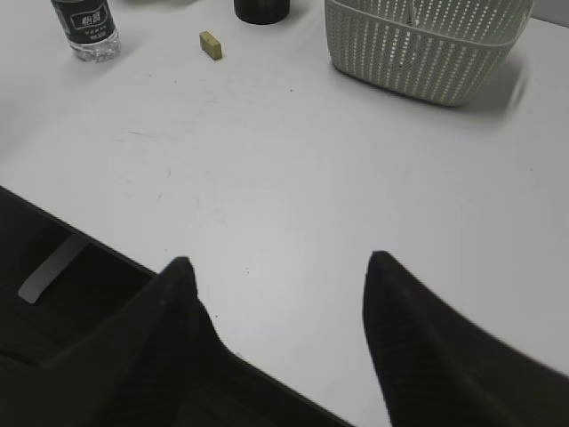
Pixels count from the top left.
Please say whether the basket at (431,51) lies to the right of the robot's hand. Write 1 for yes and 0 for no.
1
How far ahead, along the approach direction, is the basket at (431,51) from the gripper fingers (inches)? A rough figure will do. Answer in a sentence.
Counting only the direction the gripper points, the basket at (431,51) is ahead of the jaw tips by 14 inches.
you need to point at the basket at (431,51) - up or down in your camera picture? Answer in a sentence.
Per the wrist feed, pointing the jaws at the basket at (431,51) needs a move up.
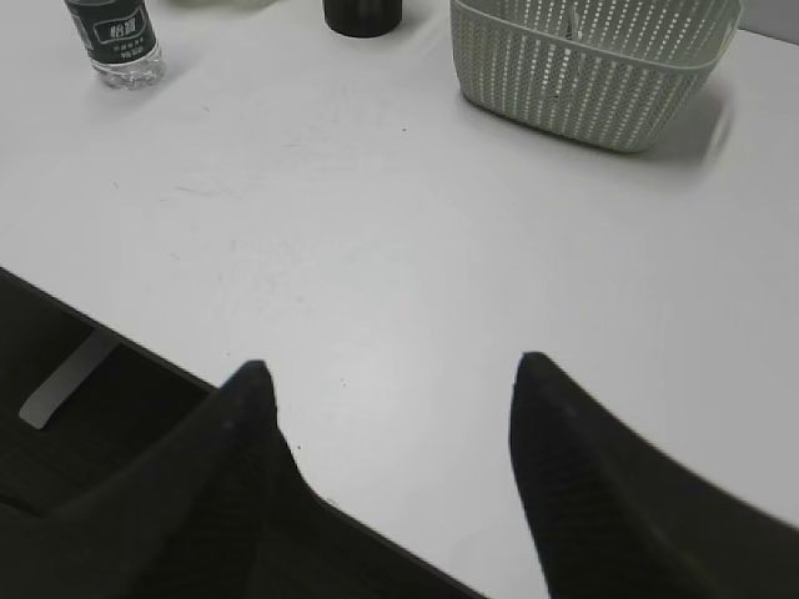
Please say whether the basket at (592,71) lies to the right of the robot's hand. Write 1 for yes and 0 for no.
1
How far ahead, along the approach direction, is the basket at (592,71) from the gripper fingers (inches)? A rough figure will do. Answer in a sentence.
Counting only the direction the gripper points, the basket at (592,71) is ahead of the jaw tips by 14 inches.
you need to point at the basket at (592,71) - up or down in your camera picture? Answer in a sentence.
Per the wrist feed, pointing the jaws at the basket at (592,71) needs a move up.
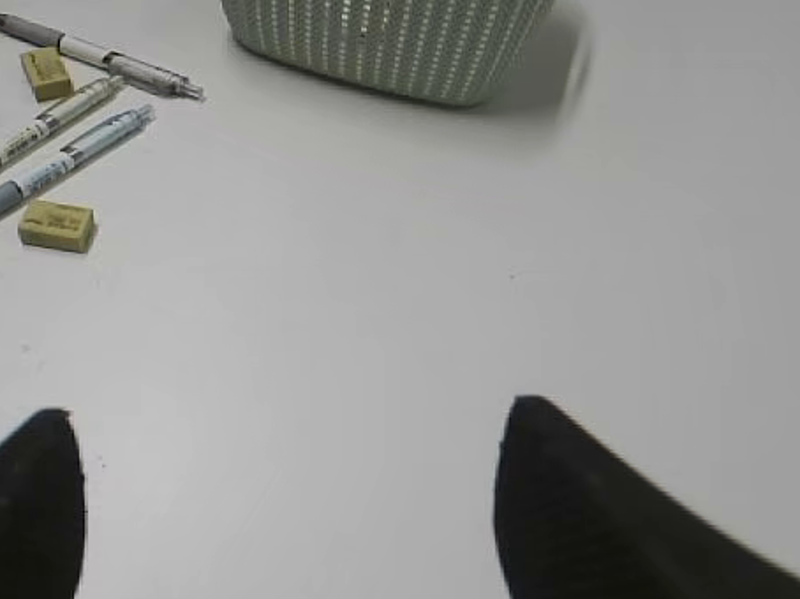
Please say whether the pen at (125,124) lies to the right of the robot's hand. Write 1 for yes and 0 for no.
0
How far ahead, along the approach direction, is the pen at (125,124) from the gripper fingers (inches)? A rough figure will do. Answer in a sentence.
Counting only the direction the gripper points, the pen at (125,124) is ahead of the jaw tips by 15 inches.
